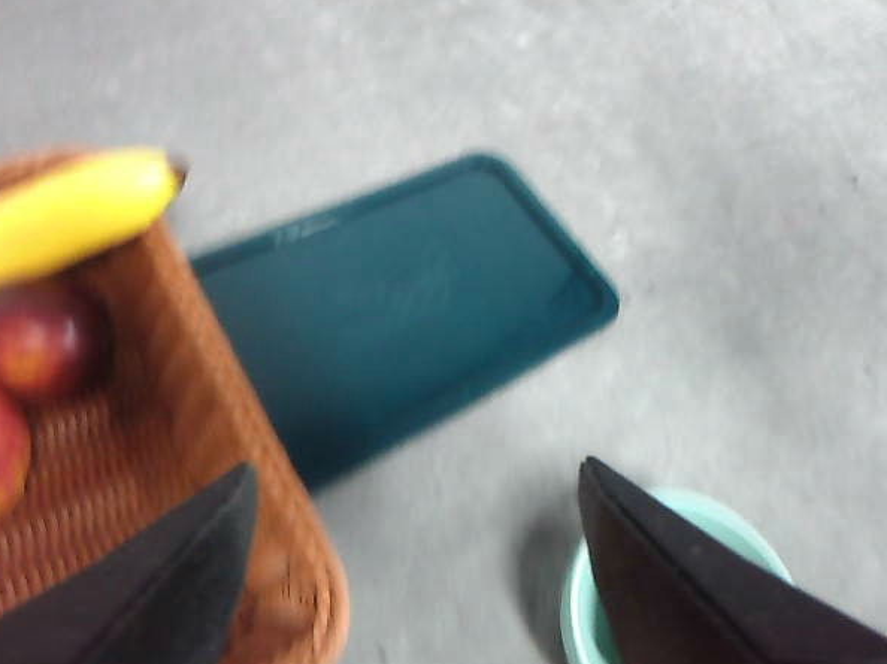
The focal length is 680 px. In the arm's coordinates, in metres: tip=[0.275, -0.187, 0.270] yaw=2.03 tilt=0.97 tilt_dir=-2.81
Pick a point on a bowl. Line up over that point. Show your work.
Bowl: pixel (586, 636)
Spot straight below the gripper: (345, 647)
Gap right in the image ≈ 0.128 m
Gap up in the image ≈ 0.017 m
Image right, in the arm's axes = (cos(yaw), sin(yaw)) = (cos(2.03), sin(2.03)) = (-0.443, 0.896)
Image up, in the arm's axes = (-sin(yaw), cos(yaw)) = (-0.896, -0.443)
Move = gap right × image right + gap up × image up = 0.128 × (-0.443, 0.896) + 0.017 × (-0.896, -0.443) = (-0.072, 0.107) m
Goal = tip + move = (0.275, -0.187) + (-0.072, 0.107) = (0.203, -0.080) m
Distance to move = √((-0.072)² + 0.107²) = 0.129 m
Already lined up (within 0.02 m)? 0.129 ≥ 0.02, so no
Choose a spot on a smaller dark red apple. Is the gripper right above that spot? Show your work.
Smaller dark red apple: pixel (39, 337)
Spot straight below the gripper: (345, 647)
Gap right in the image ≈ -0.145 m
Gap up in the image ≈ 0.121 m
Image right, in the arm's axes = (cos(yaw), sin(yaw)) = (cos(2.03), sin(2.03)) = (-0.443, 0.896)
Image up, in the arm's axes = (-sin(yaw), cos(yaw)) = (-0.896, -0.443)
Move = gap right × image right + gap up × image up = -0.145 × (-0.443, 0.896) + 0.121 × (-0.896, -0.443) = (-0.044, -0.184) m
Goal = tip + move = (0.275, -0.187) + (-0.044, -0.184) = (0.231, -0.371) m
Distance to move = √((-0.044)² + (-0.184)²) = 0.189 m
Lined up (within 0.02 m)? 0.189 ≥ 0.02, so no
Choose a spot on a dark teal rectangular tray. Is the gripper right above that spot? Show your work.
Dark teal rectangular tray: pixel (387, 308)
Spot straight below the gripper: (345, 647)
Gap right in the image ≈ 0.018 m
Gap up in the image ≈ 0.202 m
Image right, in the arm's axes = (cos(yaw), sin(yaw)) = (cos(2.03), sin(2.03)) = (-0.443, 0.896)
Image up, in the arm's axes = (-sin(yaw), cos(yaw)) = (-0.896, -0.443)
Move = gap right × image right + gap up × image up = 0.018 × (-0.443, 0.896) + 0.202 × (-0.896, -0.443) = (-0.189, -0.073) m
Goal = tip + move = (0.275, -0.187) + (-0.189, -0.073) = (0.086, -0.260) m
Distance to move = √((-0.189)² + (-0.073)²) = 0.203 m
Lined up (within 0.02 m)? 0.203 ≥ 0.02, so no
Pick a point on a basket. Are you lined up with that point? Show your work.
Basket: pixel (138, 443)
Spot straight below the gripper: (345, 647)
Gap right in the image ≈ -0.108 m
Gap up in the image ≈ 0.099 m
Image right, in the arm's axes = (cos(yaw), sin(yaw)) = (cos(2.03), sin(2.03)) = (-0.443, 0.896)
Image up, in the arm's axes = (-sin(yaw), cos(yaw)) = (-0.896, -0.443)
Move = gap right × image right + gap up × image up = -0.108 × (-0.443, 0.896) + 0.099 × (-0.896, -0.443) = (-0.041, -0.141) m
Goal = tip + move = (0.275, -0.187) + (-0.041, -0.141) = (0.234, -0.328) m
Distance to move = √((-0.041)² + (-0.141)²) = 0.147 m
Lined up (within 0.02 m)? 0.147 ≥ 0.02, so no
